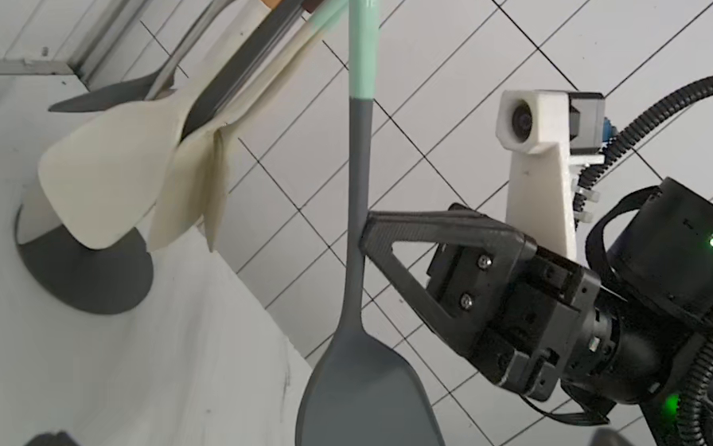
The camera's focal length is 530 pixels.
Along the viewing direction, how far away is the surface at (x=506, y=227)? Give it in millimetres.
~285 mm
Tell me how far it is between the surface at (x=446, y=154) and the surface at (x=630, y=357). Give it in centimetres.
~35.3 cm
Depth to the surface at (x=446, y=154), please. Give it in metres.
~0.639 m
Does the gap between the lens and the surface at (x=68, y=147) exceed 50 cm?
no
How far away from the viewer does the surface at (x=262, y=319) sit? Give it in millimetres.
~655 mm
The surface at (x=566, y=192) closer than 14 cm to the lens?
no
